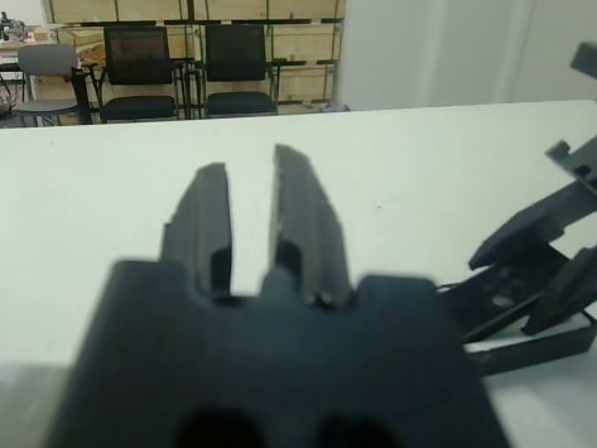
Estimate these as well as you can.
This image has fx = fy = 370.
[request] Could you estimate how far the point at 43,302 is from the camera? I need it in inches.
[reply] 9.4 inches
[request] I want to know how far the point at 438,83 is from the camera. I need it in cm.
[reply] 259.4 centimeters
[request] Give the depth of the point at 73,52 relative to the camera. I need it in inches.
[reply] 76.5 inches
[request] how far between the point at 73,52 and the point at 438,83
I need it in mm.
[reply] 2316 millimeters
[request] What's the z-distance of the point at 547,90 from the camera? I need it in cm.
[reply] 240.6 centimeters
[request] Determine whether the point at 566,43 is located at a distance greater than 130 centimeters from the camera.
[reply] yes
